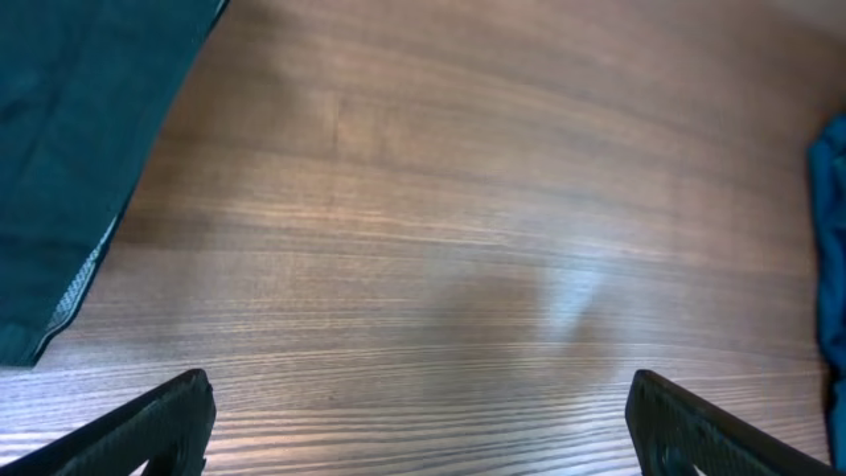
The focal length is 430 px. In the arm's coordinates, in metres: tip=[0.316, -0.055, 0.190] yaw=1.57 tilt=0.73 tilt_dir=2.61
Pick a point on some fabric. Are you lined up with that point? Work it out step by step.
Fabric: pixel (98, 54)
Spot straight below the gripper: (293, 334)
Offset right in the picture ≈ -0.097 m
Offset up in the picture ≈ 0.120 m
Picture right, in the arm's axes = (cos(yaw), sin(yaw)) = (cos(1.57), sin(1.57)) = (0.001, 1.000)
Picture up, in the arm's axes = (-sin(yaw), cos(yaw)) = (-1.000, 0.001)
Move = offset right × picture right + offset up × picture up = -0.097 × (0.001, 1.000) + 0.120 × (-1.000, 0.001) = (-0.120, -0.097) m
Goal = tip + move = (0.316, -0.055) + (-0.120, -0.097) = (0.196, -0.152) m
Distance to move = √((-0.120)² + (-0.097)²) = 0.154 m
Lined up (within 0.02 m)? 0.154 ≥ 0.02, so no
